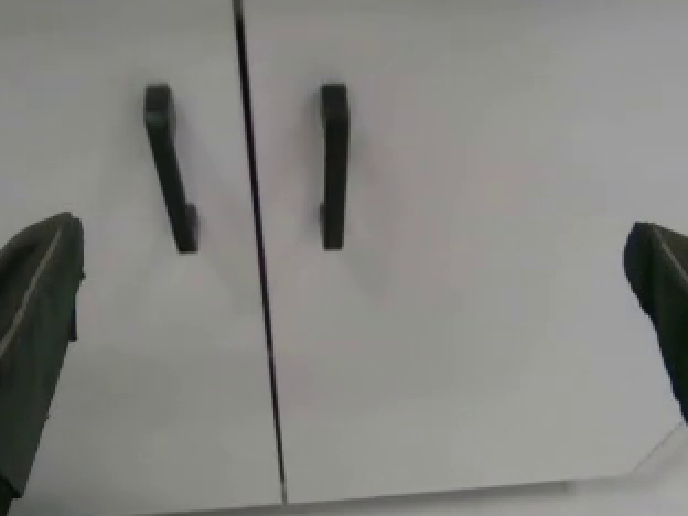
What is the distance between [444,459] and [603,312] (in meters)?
0.248

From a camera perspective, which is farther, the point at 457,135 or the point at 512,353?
the point at 512,353

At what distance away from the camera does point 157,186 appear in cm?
37.8

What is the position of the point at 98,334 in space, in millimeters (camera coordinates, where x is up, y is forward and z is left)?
(-51, 478, 166)

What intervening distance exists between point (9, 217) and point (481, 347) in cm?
32.4

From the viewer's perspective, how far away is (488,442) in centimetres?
65.6

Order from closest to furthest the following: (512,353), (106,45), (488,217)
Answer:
1. (106,45)
2. (488,217)
3. (512,353)

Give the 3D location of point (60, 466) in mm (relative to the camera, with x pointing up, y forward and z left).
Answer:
(-187, 634, 255)

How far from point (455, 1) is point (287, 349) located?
0.282 metres

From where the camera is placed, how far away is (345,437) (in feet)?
2.048

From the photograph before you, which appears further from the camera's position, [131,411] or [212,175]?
[131,411]

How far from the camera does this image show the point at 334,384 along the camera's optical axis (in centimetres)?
55.2

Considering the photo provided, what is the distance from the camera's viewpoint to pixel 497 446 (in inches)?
26.04

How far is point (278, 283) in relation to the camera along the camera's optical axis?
1.480 feet

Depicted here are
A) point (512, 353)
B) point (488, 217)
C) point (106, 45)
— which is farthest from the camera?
point (512, 353)

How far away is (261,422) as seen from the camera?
59.9 cm

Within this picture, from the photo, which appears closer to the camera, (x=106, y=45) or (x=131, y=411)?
(x=106, y=45)

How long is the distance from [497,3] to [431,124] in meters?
0.070

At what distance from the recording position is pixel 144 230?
1.329 ft

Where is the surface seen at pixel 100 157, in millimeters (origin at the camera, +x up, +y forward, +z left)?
(50, 356, 122)

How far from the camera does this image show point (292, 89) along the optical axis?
0.335 m

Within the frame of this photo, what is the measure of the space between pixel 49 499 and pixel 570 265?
21.21 inches

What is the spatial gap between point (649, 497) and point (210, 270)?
1.940 ft
